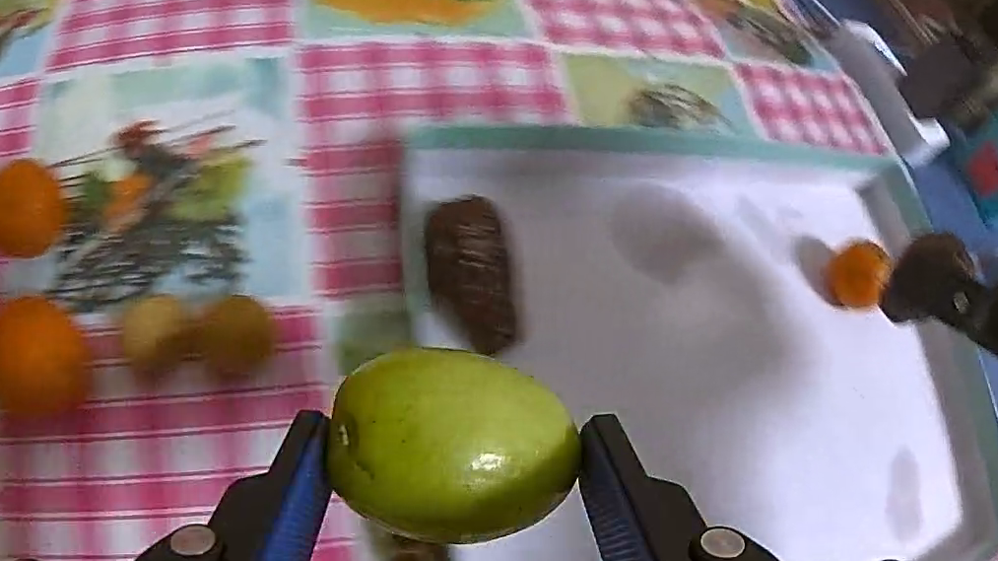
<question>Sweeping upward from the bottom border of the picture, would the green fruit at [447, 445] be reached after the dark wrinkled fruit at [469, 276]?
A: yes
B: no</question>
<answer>B</answer>
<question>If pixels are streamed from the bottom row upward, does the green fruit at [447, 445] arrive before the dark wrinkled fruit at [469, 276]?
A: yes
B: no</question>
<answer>A</answer>
